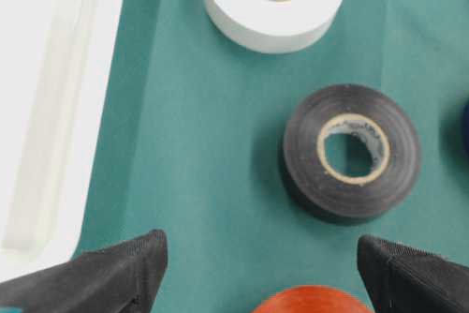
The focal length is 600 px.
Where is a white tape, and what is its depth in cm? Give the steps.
Position in the image: (264, 25)
Endpoints: (217, 26), (329, 26)
Apparent size = 329 − 217 = 112 px
Real size ≈ 5.9 cm
Depth = focal length × real size ÷ apparent size = 600 × 5.9 ÷ 112 = 31.6 cm
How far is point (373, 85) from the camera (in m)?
0.321
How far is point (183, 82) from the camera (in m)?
0.306
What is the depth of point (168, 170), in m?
0.293
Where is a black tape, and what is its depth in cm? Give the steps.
Position in the image: (330, 197)
Endpoints: (283, 152), (419, 152)
Apparent size = 419 − 283 = 136 px
Real size ≈ 6.9 cm
Depth = focal length × real size ÷ apparent size = 600 × 6.9 ÷ 136 = 30.4 cm
